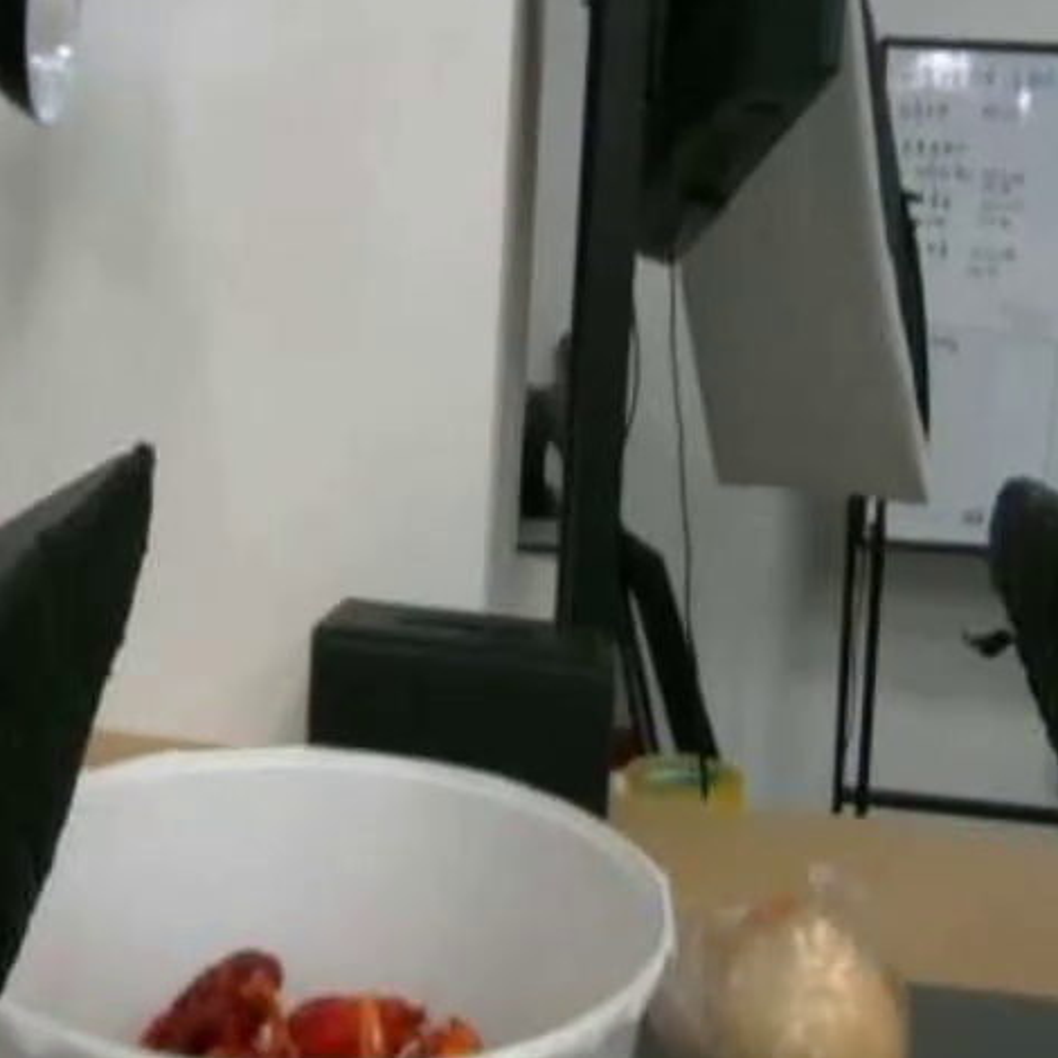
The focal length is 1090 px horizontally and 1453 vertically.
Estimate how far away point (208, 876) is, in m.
0.433
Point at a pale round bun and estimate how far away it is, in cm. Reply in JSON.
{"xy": [811, 1027], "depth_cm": 42.7}
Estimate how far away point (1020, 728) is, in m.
2.958
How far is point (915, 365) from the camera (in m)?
1.895
